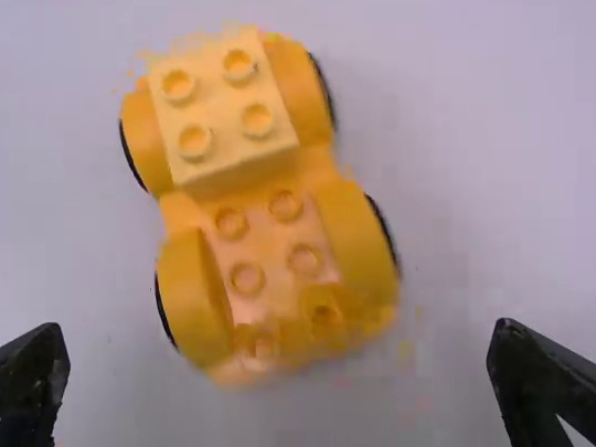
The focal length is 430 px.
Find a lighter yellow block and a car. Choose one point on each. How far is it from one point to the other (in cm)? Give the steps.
Lighter yellow block: pixel (217, 108), depth ≈ 10.7 cm
Car: pixel (269, 275), depth ≈ 11.1 cm
Gap in the image plane ≈ 4.4 cm
Depth gap = 11.1 - 10.7 = 0.4 cm
Distance = √(gap in the image plane² + depth gap²) = √(4.4² + 0.4²) = 4.4 cm
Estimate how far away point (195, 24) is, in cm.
16.3
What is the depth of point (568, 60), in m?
0.143
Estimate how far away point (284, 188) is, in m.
0.116
